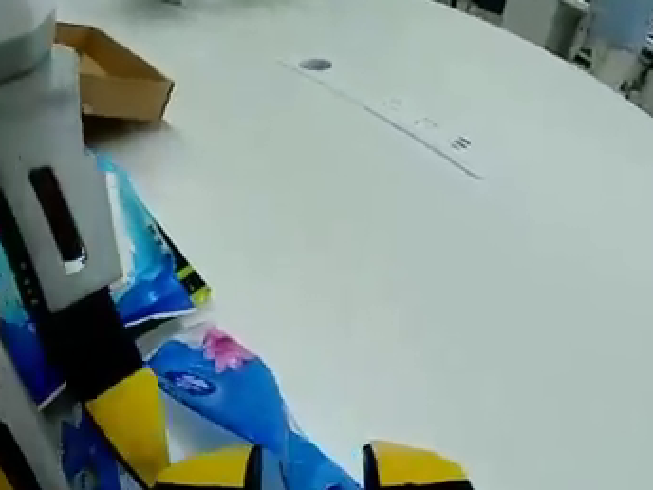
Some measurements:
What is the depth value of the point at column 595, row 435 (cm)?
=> 18.4 cm.
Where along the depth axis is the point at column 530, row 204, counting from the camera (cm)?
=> 32.1 cm.
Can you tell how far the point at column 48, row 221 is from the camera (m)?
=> 0.077 m.
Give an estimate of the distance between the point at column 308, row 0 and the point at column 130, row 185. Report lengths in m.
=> 0.669 m.
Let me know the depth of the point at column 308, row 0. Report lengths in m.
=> 0.709 m.
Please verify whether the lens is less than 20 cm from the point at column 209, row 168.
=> No.
